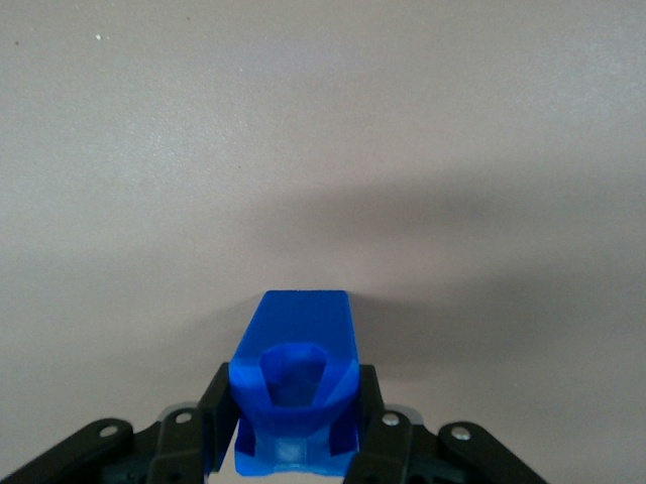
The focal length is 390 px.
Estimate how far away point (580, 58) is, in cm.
18.9
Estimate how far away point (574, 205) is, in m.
0.202
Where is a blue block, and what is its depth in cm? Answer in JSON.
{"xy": [295, 363], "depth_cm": 14.9}
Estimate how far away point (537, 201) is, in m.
0.202
